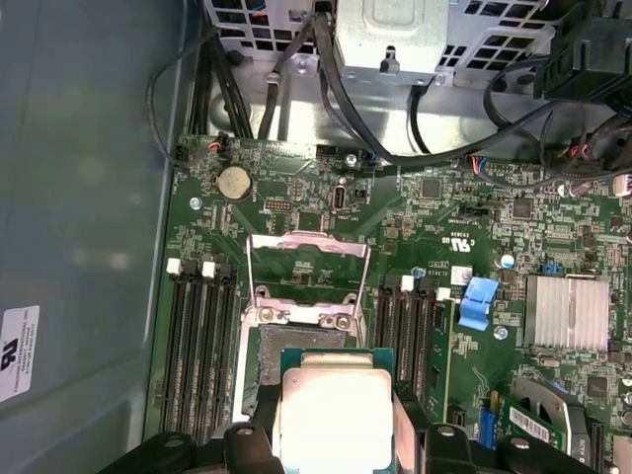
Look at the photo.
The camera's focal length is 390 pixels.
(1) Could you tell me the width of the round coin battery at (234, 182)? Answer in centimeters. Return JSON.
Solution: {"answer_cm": 2.2}
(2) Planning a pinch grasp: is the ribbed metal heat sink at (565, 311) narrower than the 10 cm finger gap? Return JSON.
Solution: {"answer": true}
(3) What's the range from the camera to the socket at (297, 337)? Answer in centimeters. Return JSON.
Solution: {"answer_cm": 23.5}
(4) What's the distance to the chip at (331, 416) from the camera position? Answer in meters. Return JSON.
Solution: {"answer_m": 0.145}
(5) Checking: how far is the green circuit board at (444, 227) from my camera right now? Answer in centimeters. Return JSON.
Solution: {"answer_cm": 24.4}
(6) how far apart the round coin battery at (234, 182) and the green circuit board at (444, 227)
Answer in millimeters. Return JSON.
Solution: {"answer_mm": 133}
